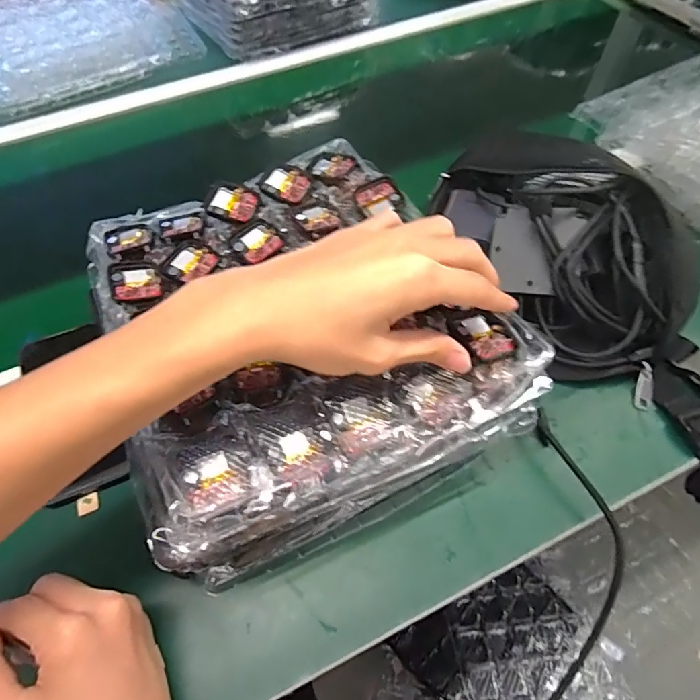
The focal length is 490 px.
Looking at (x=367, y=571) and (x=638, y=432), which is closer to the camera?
(x=367, y=571)

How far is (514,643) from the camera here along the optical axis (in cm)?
86.5

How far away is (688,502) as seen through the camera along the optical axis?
3.638ft

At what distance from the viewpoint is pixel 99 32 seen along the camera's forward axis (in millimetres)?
722

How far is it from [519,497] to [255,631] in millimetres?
222

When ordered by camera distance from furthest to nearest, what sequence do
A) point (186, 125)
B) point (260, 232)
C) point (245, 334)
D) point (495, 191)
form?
point (186, 125) → point (495, 191) → point (260, 232) → point (245, 334)

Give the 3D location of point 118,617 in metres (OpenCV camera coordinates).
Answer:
(-0.134, 0.154, 0.272)

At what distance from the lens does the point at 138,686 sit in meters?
0.27

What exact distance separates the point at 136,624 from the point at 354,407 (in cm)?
18.6

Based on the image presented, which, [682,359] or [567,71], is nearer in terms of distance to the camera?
[682,359]

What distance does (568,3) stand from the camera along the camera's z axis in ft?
3.36

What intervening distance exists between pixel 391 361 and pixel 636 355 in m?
0.28

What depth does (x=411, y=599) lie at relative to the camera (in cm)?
35.0

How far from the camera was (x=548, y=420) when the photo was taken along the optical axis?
1.402 feet

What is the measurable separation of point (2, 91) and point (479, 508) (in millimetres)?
818

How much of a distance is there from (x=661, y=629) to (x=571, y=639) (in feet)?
0.58

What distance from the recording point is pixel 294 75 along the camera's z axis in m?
0.84

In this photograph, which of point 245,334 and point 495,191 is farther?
point 495,191

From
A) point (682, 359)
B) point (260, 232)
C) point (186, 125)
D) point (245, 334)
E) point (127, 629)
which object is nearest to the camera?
point (245, 334)

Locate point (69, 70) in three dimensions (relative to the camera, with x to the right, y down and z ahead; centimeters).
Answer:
(-41.6, -41.3, 68.5)

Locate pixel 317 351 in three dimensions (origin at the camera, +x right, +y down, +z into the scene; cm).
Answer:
(-1.8, 0.1, 25.3)

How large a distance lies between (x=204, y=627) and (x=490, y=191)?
46.5 cm

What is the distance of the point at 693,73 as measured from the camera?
634 millimetres
